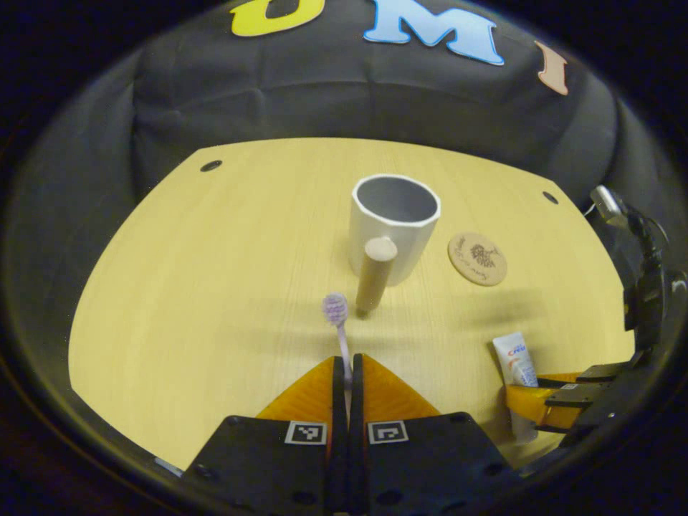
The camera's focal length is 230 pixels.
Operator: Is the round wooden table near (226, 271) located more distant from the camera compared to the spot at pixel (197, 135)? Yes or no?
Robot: no
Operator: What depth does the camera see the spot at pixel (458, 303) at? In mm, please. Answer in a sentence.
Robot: The spot at pixel (458, 303) has a depth from the camera of 238 mm.
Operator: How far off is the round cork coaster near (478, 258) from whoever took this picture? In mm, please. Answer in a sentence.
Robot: In camera coordinates, the round cork coaster near (478, 258) has a depth of 276 mm.
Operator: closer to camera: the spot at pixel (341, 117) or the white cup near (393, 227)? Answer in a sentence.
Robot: Of the spot at pixel (341, 117) and the white cup near (393, 227), the shallower in depth is the white cup near (393, 227).
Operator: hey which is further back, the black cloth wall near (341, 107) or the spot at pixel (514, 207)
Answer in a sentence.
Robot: Of the two, the black cloth wall near (341, 107) and the spot at pixel (514, 207), the farther is the black cloth wall near (341, 107).
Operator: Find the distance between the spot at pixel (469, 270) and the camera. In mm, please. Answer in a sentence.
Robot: In this image, the depth of the spot at pixel (469, 270) is roughly 262 mm.
